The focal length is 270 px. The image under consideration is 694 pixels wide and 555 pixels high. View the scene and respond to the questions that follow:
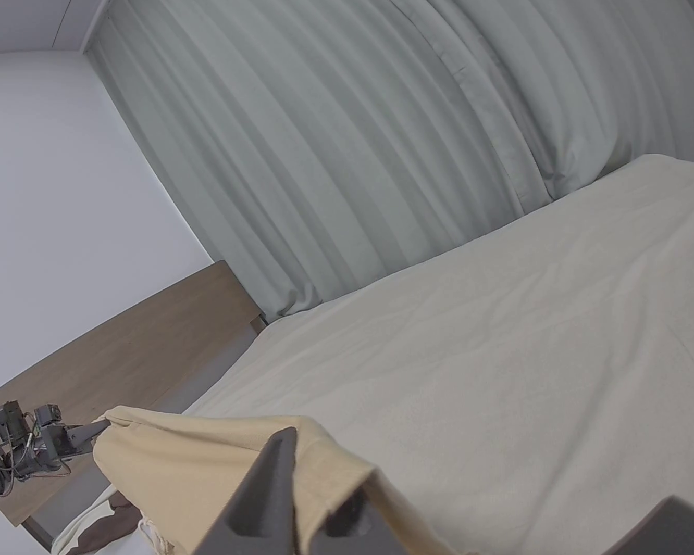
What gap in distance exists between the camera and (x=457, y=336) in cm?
53.7

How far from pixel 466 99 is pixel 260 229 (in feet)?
3.53

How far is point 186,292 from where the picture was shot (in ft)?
3.86

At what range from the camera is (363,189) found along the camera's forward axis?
43.43 inches

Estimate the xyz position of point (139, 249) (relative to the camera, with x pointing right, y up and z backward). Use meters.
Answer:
(-1.044, 0.158, -1.115)

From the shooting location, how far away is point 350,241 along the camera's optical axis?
122.2 cm

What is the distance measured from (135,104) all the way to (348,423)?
6.411ft

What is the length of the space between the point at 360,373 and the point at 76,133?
1906mm

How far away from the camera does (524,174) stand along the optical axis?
2.892 feet

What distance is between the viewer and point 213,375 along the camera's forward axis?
111.8 centimetres

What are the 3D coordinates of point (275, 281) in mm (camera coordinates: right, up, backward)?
(-375, -22, -1393)

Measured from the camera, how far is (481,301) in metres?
0.61

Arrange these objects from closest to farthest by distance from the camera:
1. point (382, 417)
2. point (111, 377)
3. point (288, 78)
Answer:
point (382, 417) → point (111, 377) → point (288, 78)

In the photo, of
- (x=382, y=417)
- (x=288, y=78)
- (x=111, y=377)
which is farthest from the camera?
(x=288, y=78)

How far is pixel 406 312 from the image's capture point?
77.1 centimetres

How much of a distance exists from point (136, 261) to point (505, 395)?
1488 mm

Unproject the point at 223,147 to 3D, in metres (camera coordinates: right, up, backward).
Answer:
(-0.589, 0.657, -1.168)

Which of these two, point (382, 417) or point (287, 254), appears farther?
point (287, 254)

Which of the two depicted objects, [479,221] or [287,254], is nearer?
[479,221]

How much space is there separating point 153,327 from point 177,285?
26.3 centimetres

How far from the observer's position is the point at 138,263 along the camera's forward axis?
1.09 m

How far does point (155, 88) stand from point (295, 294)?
4.742ft

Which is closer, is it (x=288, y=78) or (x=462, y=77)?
(x=462, y=77)
